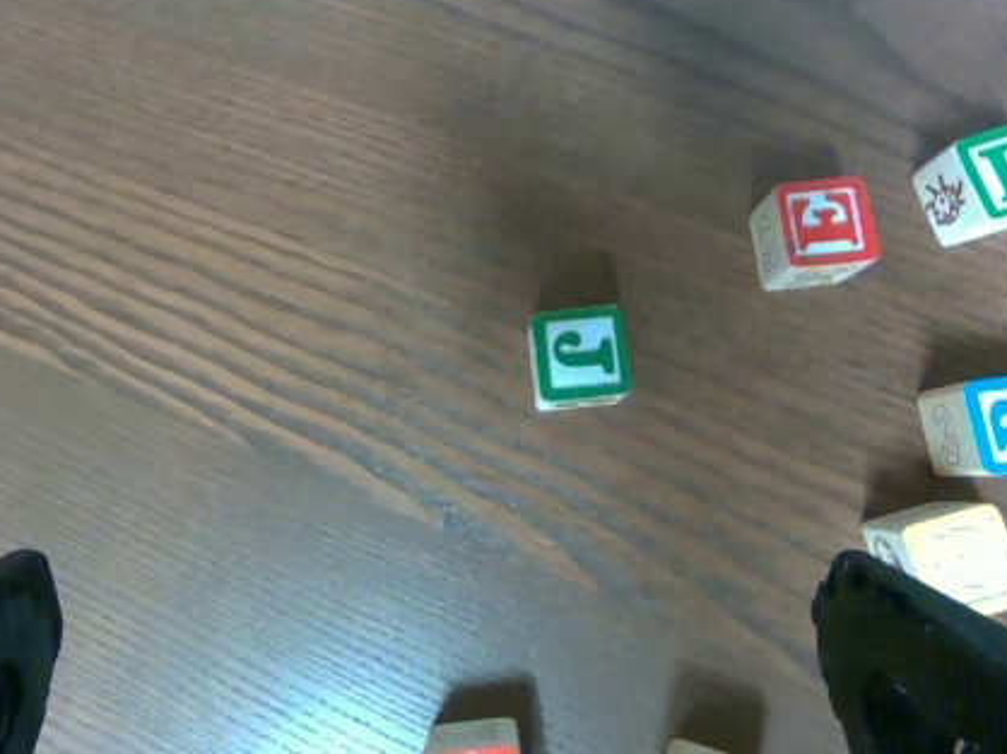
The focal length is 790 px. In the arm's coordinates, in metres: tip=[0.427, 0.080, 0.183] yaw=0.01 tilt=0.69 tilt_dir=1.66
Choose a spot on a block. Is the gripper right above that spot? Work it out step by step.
Block: pixel (813, 220)
Spot straight below the gripper: (462, 539)
Offset right in the picture ≈ 0.119 m
Offset up in the picture ≈ 0.106 m
Picture right, in the arm's axes = (cos(yaw), sin(yaw)) = (cos(0.01), sin(0.01)) = (1.000, 0.010)
Picture up, in the arm's axes = (-sin(yaw), cos(yaw)) = (-0.010, 1.000)
Move = offset right × picture right + offset up × picture up = 0.119 × (1.000, 0.010) + 0.106 × (-0.010, 1.000) = (0.118, 0.107) m
Target = tip + move = (0.427, 0.080) + (0.118, 0.107) = (0.545, 0.187) m
Length of the move = √(0.118² + 0.107²) = 0.159 m
Lined up (within 0.02 m)? 0.159 ≥ 0.02, so no
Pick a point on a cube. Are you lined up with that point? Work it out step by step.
Cube: pixel (993, 177)
Spot straight below the gripper: (462, 539)
Offset right in the picture ≈ 0.179 m
Offset up in the picture ≈ 0.119 m
Picture right, in the arm's axes = (cos(yaw), sin(yaw)) = (cos(0.01), sin(0.01)) = (1.000, 0.010)
Picture up, in the arm's axes = (-sin(yaw), cos(yaw)) = (-0.010, 1.000)
Move = offset right × picture right + offset up × picture up = 0.179 × (1.000, 0.010) + 0.119 × (-0.010, 1.000) = (0.178, 0.121) m
Target = tip + move = (0.427, 0.080) + (0.178, 0.121) = (0.605, 0.201) m
Length of the move = √(0.178² + 0.121²) = 0.215 m
Lined up (within 0.02 m)? 0.215 ≥ 0.02, so no
